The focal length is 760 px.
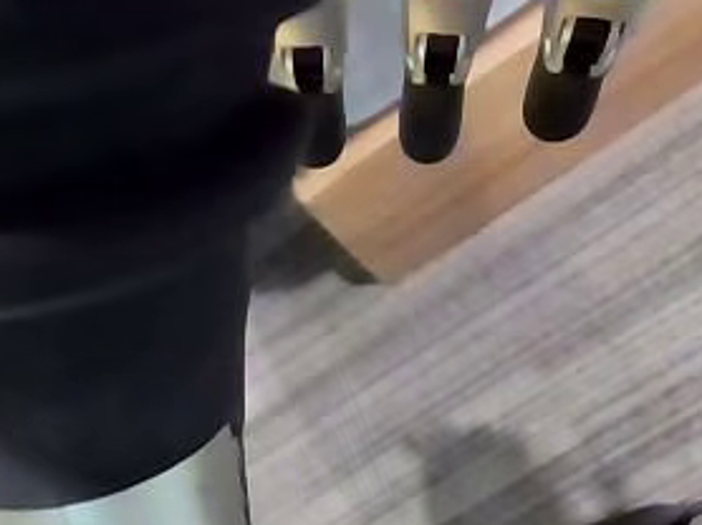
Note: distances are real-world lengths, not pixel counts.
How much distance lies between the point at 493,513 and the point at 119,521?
56.7cm

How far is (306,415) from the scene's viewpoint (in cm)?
66.1

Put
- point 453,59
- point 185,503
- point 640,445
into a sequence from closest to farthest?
1. point 185,503
2. point 453,59
3. point 640,445

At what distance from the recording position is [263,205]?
2.47 inches

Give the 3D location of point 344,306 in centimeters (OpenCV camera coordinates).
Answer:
(-0.6, 4.0, 67.8)

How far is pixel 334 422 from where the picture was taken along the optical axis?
25.63 inches

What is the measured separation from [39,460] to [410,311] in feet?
1.974

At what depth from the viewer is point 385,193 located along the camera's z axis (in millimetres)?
546

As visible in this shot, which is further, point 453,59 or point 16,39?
point 453,59

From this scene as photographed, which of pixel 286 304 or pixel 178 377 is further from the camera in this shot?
pixel 286 304

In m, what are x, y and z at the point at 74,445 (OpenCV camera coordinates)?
(-0.022, 0.015, 0.060)

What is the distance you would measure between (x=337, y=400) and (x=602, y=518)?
230mm

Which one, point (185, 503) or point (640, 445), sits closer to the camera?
point (185, 503)

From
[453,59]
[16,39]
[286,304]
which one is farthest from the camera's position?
[286,304]

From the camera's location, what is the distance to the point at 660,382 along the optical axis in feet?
1.889

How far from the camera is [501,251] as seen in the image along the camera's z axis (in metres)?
0.644

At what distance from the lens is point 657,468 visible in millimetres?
559

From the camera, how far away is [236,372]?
70 mm

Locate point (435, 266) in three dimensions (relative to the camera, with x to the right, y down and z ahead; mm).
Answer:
(72, 4, 660)

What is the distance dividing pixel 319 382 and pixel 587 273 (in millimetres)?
240

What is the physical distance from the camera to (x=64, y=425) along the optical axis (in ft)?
0.193

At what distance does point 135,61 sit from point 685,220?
0.616 m
